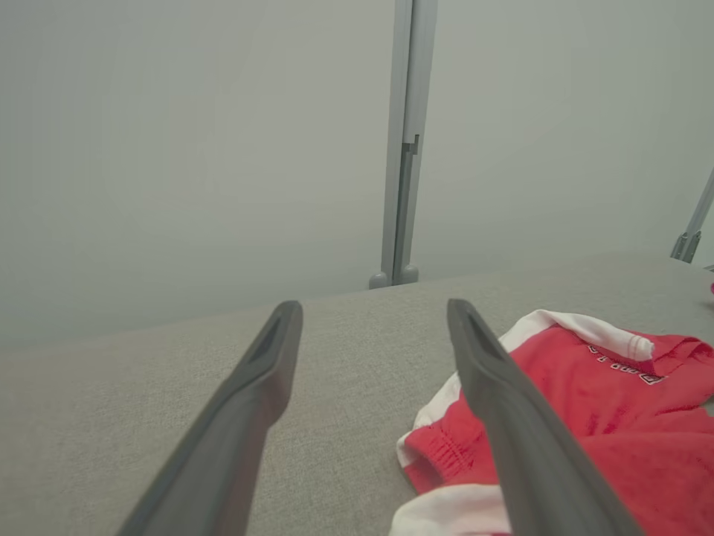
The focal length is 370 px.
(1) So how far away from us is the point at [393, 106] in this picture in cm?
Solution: From the lens, the point at [393, 106] is about 61 centimeters away.
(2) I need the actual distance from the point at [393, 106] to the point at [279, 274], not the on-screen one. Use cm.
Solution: The distance from the point at [393, 106] to the point at [279, 274] is 35 centimeters.
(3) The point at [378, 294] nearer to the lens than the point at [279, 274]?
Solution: yes
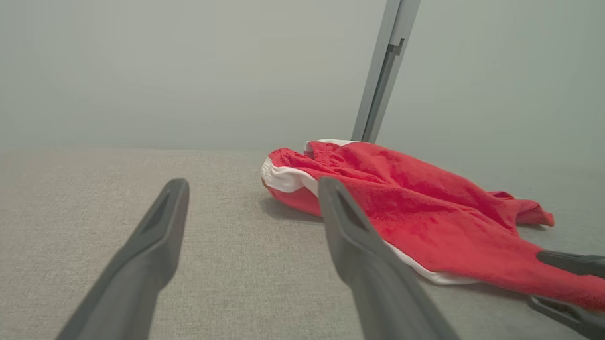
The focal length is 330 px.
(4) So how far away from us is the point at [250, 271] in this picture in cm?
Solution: From the lens, the point at [250, 271] is about 27 centimeters away.
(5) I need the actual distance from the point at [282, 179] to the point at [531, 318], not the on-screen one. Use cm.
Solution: The distance from the point at [282, 179] to the point at [531, 318] is 22 centimeters.
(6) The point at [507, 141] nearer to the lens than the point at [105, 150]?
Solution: no
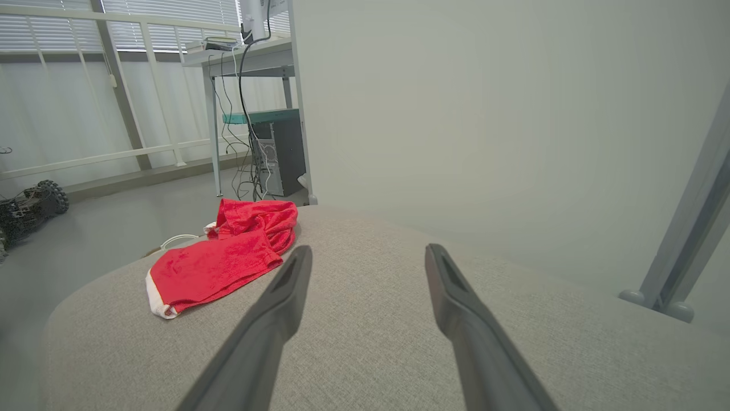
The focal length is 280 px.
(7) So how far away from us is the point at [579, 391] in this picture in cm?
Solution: From the lens, the point at [579, 391] is about 21 centimeters away.
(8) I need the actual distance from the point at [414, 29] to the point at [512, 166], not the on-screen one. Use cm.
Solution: The distance from the point at [414, 29] to the point at [512, 166] is 38 centimeters.
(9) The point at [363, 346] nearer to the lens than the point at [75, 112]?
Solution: yes
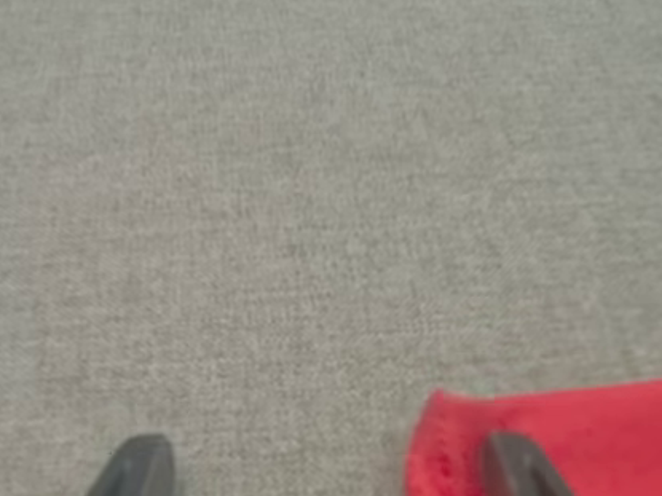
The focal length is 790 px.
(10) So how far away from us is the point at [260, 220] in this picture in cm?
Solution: From the lens, the point at [260, 220] is about 14 centimeters away.
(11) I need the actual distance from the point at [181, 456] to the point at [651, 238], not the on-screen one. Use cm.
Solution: The distance from the point at [181, 456] to the point at [651, 238] is 9 centimeters.
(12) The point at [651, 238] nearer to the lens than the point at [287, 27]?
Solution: yes
